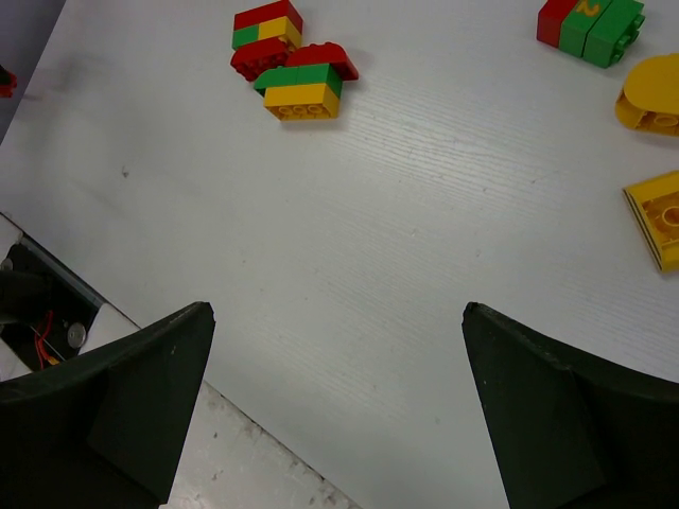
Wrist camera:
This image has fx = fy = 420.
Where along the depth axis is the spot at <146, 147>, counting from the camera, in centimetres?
~49.4 centimetres.
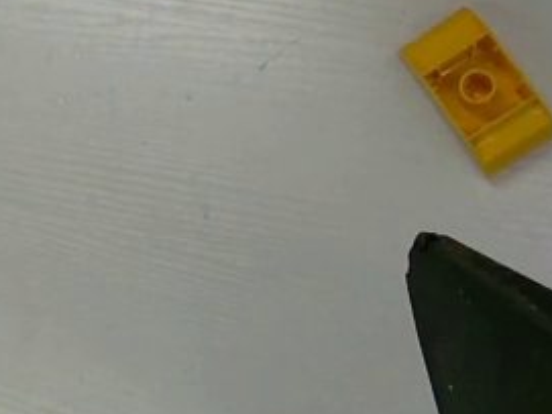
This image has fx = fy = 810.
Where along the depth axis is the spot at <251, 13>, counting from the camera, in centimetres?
~35.0 centimetres.
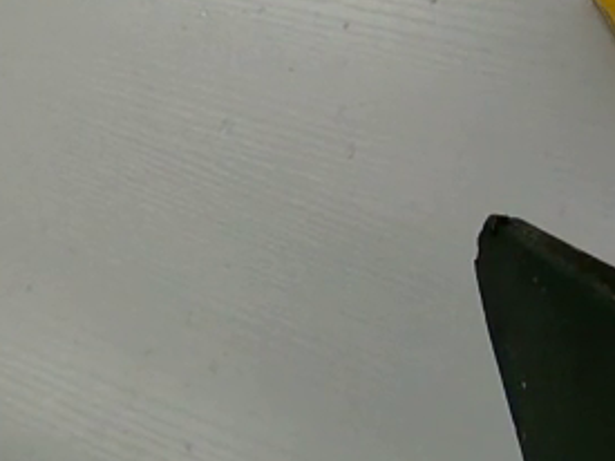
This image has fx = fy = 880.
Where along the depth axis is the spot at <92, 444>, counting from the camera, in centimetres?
~37.4 centimetres.
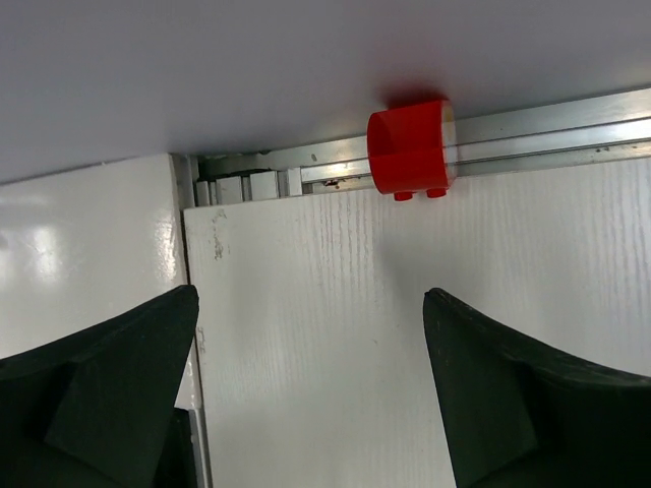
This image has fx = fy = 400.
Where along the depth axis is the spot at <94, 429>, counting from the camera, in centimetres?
~8.4 centimetres.
